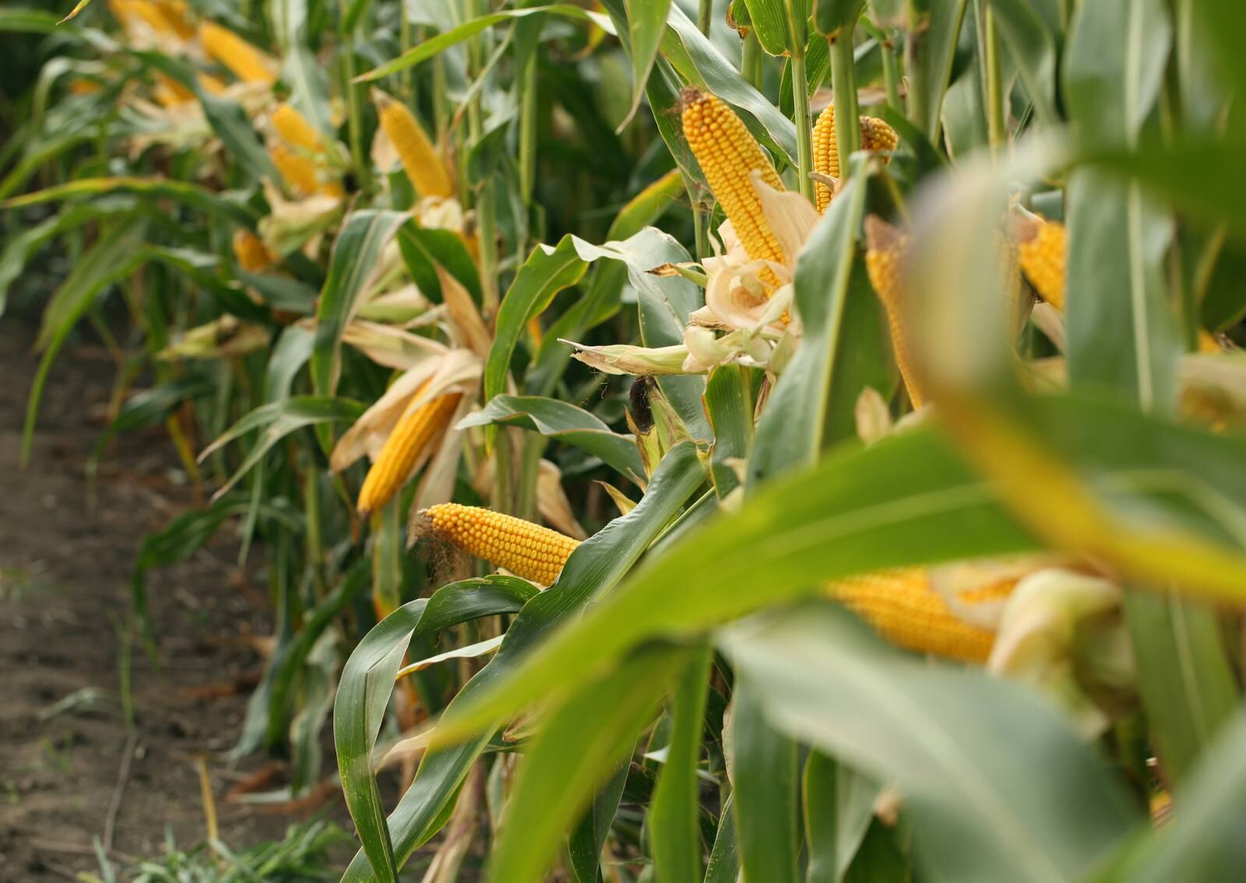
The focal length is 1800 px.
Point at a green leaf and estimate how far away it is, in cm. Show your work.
Position in the image: (772, 559)
Edge pixels: (438, 729), (971, 475)
Size in pixels = √((971 − 438)² + (729 − 475)²) = 590 px
Real size ≈ 29.0 cm
Distance from the camera = focal length × real size ÷ size in pixels = 1800 × 29.0 ÷ 590 = 88.5 cm
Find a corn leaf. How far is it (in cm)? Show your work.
Position in the image: (564, 429)
Edge pixels: (489, 402), (639, 456)
Size in pixels = √((639 − 489)² + (456 − 402)²) = 159 px
Real size ≈ 15.2 cm
Distance from the camera = focal length × real size ÷ size in pixels = 1800 × 15.2 ÷ 159 = 172.1 cm
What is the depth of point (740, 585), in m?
0.884
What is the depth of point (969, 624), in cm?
101.1
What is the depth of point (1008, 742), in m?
0.877
